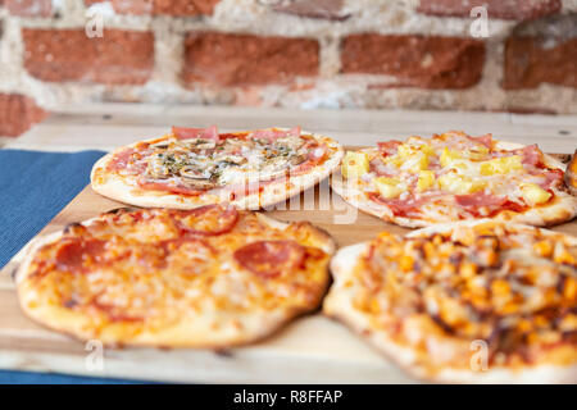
What distance is the red brick @ (416, 59) from the camera at? Tell me briefly.
The z-distance from the camera to the red brick @ (416, 59) is 1.31 metres.
What distance is the pepperoni slice @ (271, 258) from the camera at? Tell me briefly.
The z-distance from the camera to the pepperoni slice @ (271, 258) is 0.80 metres.
What distance is the pineapple chunk @ (460, 183) from the camera at? Tell me briefly.
The z-distance from the camera to the pineapple chunk @ (460, 183) is 0.93 metres.
What distance is point (272, 165) from the camera at? Tell me briefly.
The z-distance from the camera to point (272, 165) is 0.98 metres.
What distance is point (485, 115) from the camera at? Tell me briefly.
The z-distance from the camera to point (485, 115) is 1.31 metres.
